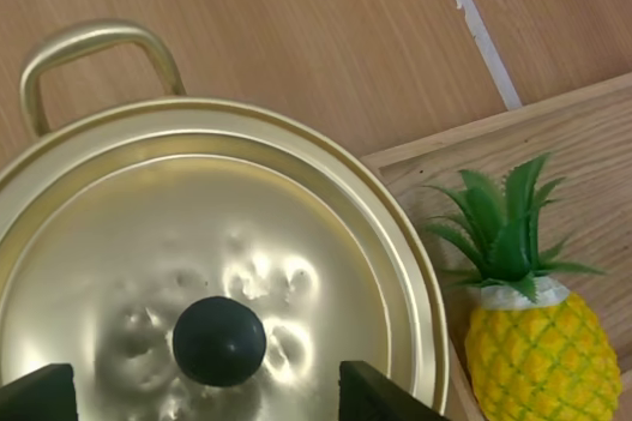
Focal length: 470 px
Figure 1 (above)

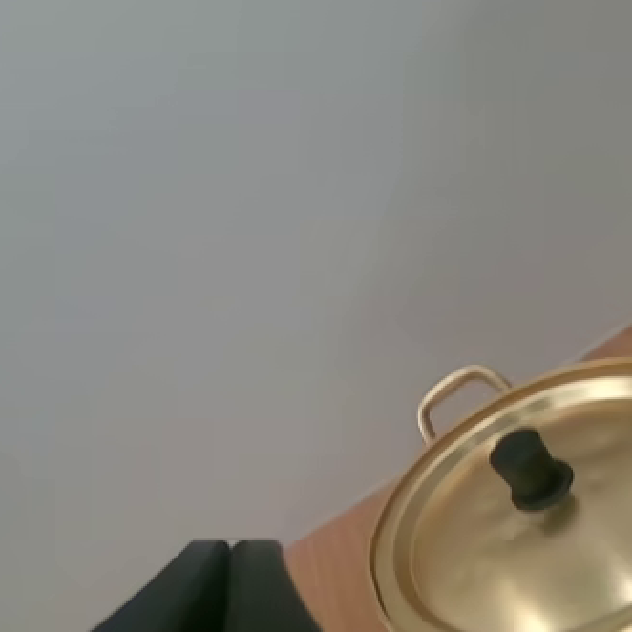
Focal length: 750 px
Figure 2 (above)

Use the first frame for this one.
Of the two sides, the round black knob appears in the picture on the left.
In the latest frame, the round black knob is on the right.
